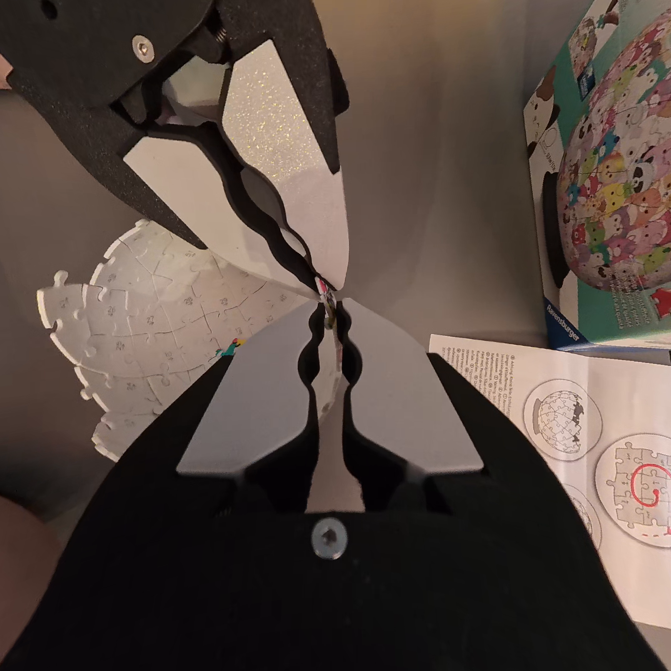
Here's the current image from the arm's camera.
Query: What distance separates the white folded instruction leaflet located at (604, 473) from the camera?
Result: The distance between the camera and the white folded instruction leaflet located at (604, 473) comes out to 19.9 cm.
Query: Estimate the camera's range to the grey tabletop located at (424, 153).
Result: The camera sees the grey tabletop located at (424, 153) at a depth of 24.1 cm.
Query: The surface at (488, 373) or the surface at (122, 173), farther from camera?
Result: For the surface at (488, 373) versus the surface at (122, 173), the deeper object is the surface at (488, 373).
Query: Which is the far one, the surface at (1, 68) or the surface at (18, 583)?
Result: In this photo, of the surface at (1, 68) and the surface at (18, 583), the more distant one is the surface at (1, 68).
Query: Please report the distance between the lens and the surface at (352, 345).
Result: The range from the camera to the surface at (352, 345) is 10.1 cm.
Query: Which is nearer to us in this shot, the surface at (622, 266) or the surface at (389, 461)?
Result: In this photo, of the surface at (622, 266) and the surface at (389, 461), the one closer to the camera is the surface at (389, 461).
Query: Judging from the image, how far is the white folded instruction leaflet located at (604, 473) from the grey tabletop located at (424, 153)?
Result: Between the white folded instruction leaflet located at (604, 473) and the grey tabletop located at (424, 153), the distance is 25.4 cm.
